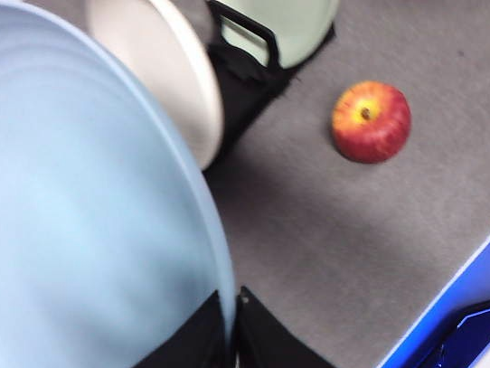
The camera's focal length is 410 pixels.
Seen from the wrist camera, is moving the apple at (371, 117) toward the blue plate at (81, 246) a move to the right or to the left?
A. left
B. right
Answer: A.
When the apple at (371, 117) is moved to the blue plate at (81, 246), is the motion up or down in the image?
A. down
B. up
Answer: A.
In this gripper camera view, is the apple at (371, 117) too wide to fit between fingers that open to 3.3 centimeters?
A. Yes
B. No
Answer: A.
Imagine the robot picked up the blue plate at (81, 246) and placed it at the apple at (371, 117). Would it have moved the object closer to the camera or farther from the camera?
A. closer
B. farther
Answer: B.
